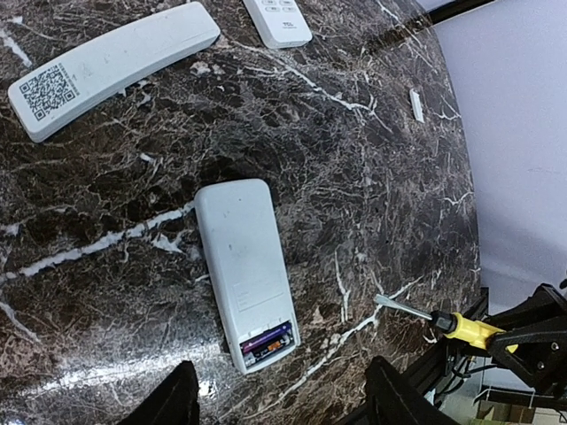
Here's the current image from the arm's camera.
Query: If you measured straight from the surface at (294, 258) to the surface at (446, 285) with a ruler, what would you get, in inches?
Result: approx. 13.1 in
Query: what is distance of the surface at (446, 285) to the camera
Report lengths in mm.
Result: approx. 430 mm
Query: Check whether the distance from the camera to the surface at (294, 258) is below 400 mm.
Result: yes
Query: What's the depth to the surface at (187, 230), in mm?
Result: approx. 190 mm
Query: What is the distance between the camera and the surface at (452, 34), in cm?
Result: approx. 62.0 cm
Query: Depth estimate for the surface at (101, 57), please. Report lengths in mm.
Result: approx. 142 mm
